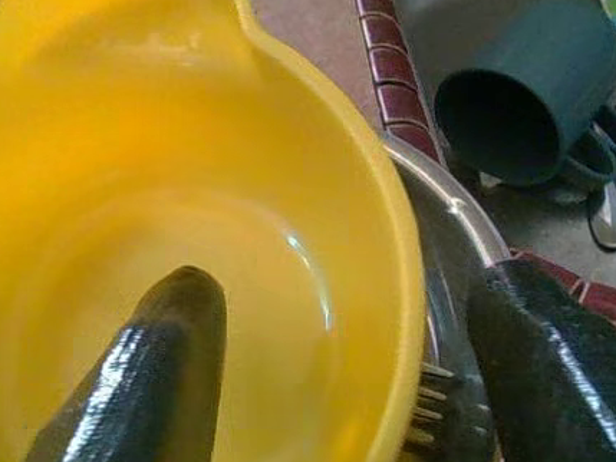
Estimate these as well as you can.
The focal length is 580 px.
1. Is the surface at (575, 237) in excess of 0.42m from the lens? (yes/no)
No
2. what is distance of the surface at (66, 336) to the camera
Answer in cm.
About 14.4cm
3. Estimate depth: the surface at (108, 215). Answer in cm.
About 14.8cm
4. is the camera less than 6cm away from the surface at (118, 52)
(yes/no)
No
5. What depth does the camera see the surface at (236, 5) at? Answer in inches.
About 4.1in
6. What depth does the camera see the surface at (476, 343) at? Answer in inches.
About 3.8in
